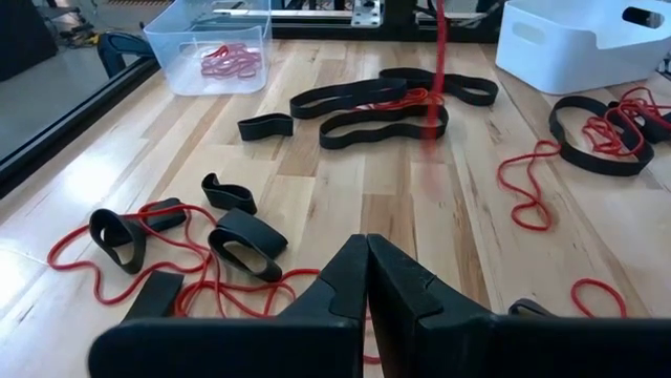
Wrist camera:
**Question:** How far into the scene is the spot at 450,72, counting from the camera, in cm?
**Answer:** approximately 48.5 cm

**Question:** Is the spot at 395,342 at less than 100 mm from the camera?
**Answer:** yes

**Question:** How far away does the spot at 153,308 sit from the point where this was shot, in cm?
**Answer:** approximately 19.8 cm

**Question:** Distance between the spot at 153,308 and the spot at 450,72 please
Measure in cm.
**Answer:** approximately 46.0 cm

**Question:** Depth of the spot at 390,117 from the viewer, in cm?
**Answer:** approximately 38.4 cm

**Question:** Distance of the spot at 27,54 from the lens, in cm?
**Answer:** approximately 264.4 cm

